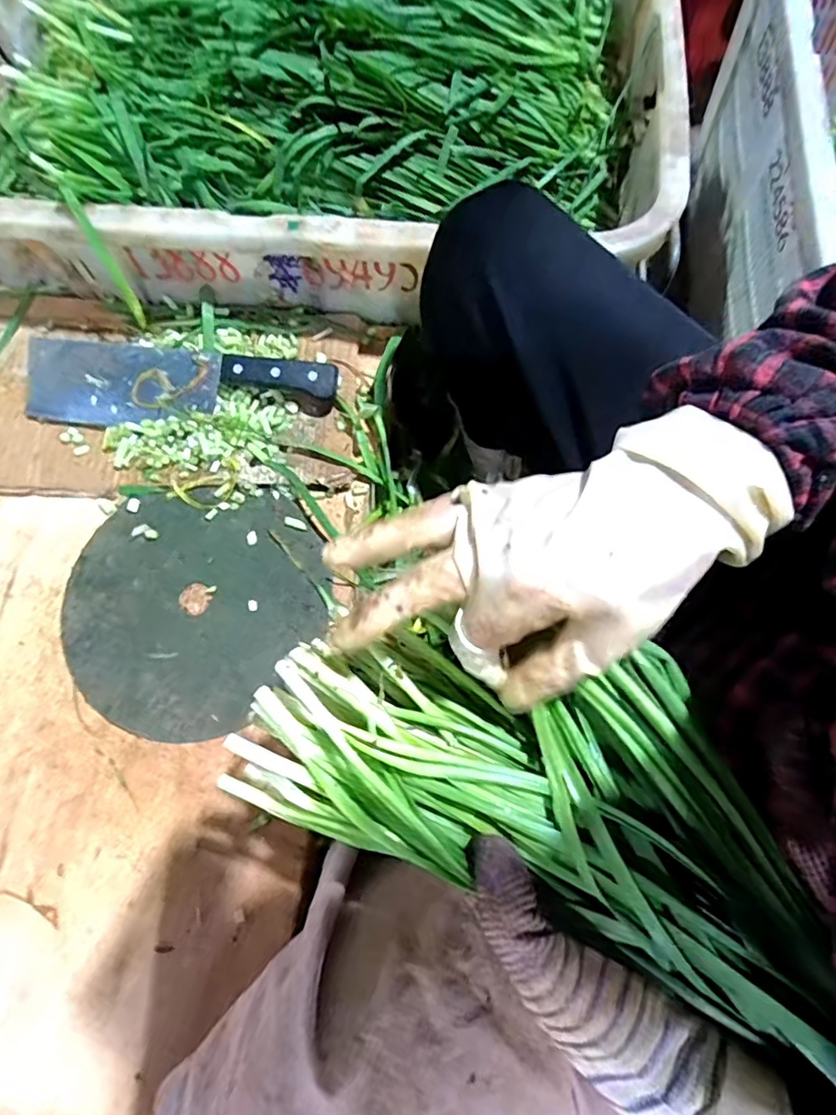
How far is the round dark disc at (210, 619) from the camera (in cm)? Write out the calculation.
Edge pixels: (61, 619), (328, 619)
True size ≈ 21.2 cm
Apparent size = 328 − 61 = 267 px
Focal length ≈ 570 px
Depth = focal length × true size / apparent size = 570 × 21.2 / 267 = 45.3 cm
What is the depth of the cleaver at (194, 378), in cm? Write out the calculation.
Edge pixels: (26, 374), (334, 401)
True size ≈ 26.8 cm
Apparent size = √((334 − 26)² + (401 − 374)²) = 309 px
Depth = focal length × true size / apparent size = 570 × 26.8 / 309 = 49.4 cm
